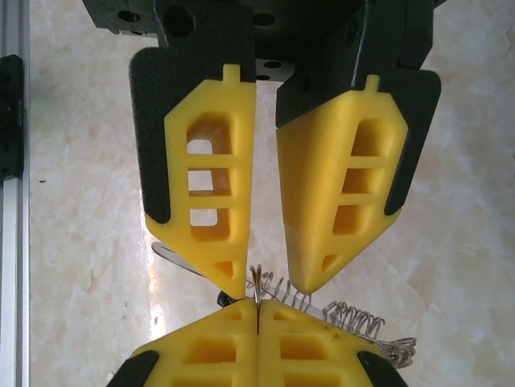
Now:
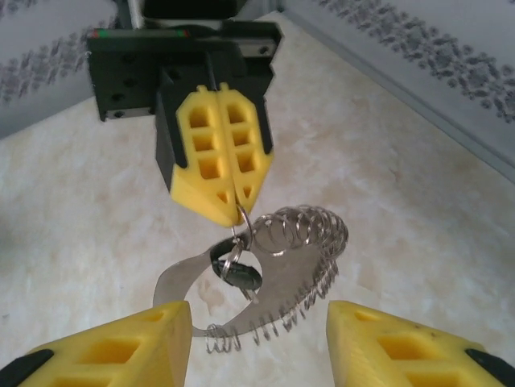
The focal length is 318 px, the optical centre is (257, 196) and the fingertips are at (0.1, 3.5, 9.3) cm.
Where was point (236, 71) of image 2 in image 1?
[406, 56]
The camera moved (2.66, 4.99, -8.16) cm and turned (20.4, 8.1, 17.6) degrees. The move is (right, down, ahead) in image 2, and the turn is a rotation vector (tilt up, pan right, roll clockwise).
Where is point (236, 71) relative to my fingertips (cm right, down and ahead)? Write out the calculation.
In image 1: (406, 56)
Lens distortion: small
With the camera's turn undone = (406, 56) rotated by (-20.4, -8.1, -17.6) degrees = (317, 153)
Shift in y = 153 - 71 = 82 px
Pixels from centre = 153 - 196 = -43 px
Depth = (focal length * move down - pixels from centre * move ahead) / shift = (318 * 4.99 - (-43) * (-8.16)) / 82 = (1586.82 - 350.88) / 82 = 1235.94 / 82 = 15.1 cm
Right of the camera = (x - centre x) * depth / focal length = (236 - 257) * 15.1 / 318 = -1.0 cm
Down from the camera = (y - centre y) * depth / focal length = (71 - 196) * 15.1 / 318 = -5.9 cm
From the fingertips = (right, down, depth) - fingertips = (-1.0, -5.9, 15.1) - (0.1, 3.5, 9.3) = (-1.1, -9.4, 5.8) cm
Between the fingers? no
